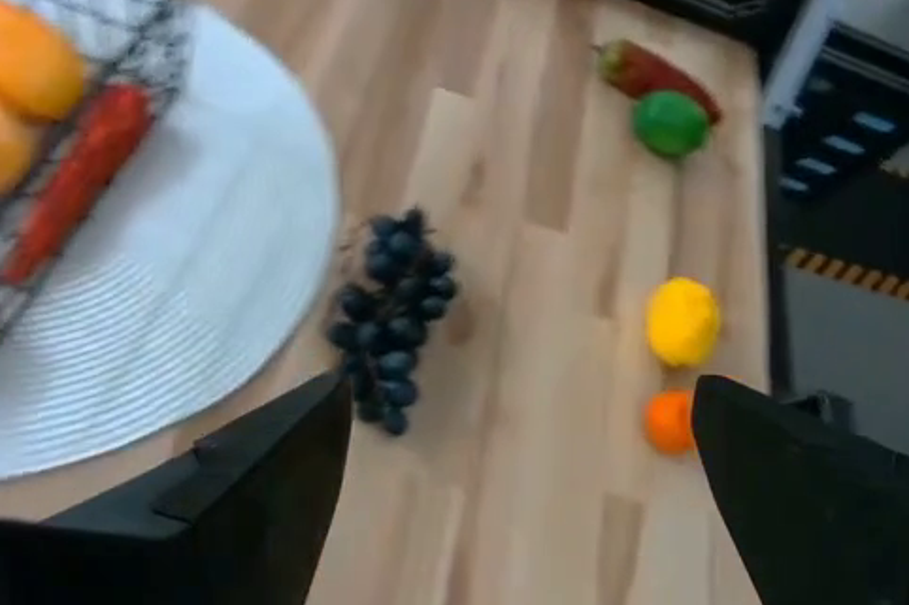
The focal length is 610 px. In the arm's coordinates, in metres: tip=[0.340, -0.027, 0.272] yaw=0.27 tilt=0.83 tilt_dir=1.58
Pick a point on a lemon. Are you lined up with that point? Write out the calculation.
Lemon: pixel (683, 308)
Where the gripper would land if lowered vertically: (366, 533)
Offset right in the picture: about 0.210 m
Offset up in the picture: about 0.152 m
Picture right, in the arm's axes = (cos(yaw), sin(yaw)) = (cos(0.27), sin(0.27)) = (0.964, 0.267)
Picture up, in the arm's axes = (-sin(yaw), cos(yaw)) = (-0.267, 0.964)
Move = offset right * picture right + offset up * picture up = 0.210 * (0.964, 0.267) + 0.152 * (-0.267, 0.964) = (0.162, 0.203) m
Goal = tip + move = (0.340, -0.027) + (0.162, 0.203) = (0.502, 0.176) m
Length of the move = sqrt(0.162^2 + 0.203^2) = 0.260 m
Lined up (within 0.02 m)? 0.260 >= 0.02, so no
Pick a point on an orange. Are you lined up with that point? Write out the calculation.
Orange: pixel (670, 408)
Where the gripper would land if lowered vertically: (366, 533)
Offset right in the picture: about 0.198 m
Offset up in the picture: about 0.082 m
Picture right, in the arm's axes = (cos(yaw), sin(yaw)) = (cos(0.27), sin(0.27)) = (0.964, 0.267)
Picture up, in the arm's axes = (-sin(yaw), cos(yaw)) = (-0.267, 0.964)
Move = offset right * picture right + offset up * picture up = 0.198 * (0.964, 0.267) + 0.082 * (-0.267, 0.964) = (0.169, 0.132) m
Goal = tip + move = (0.340, -0.027) + (0.169, 0.132) = (0.509, 0.105) m
Length of the move = sqrt(0.169^2 + 0.132^2) = 0.214 m
Lined up (within 0.02 m)? 0.214 >= 0.02, so no
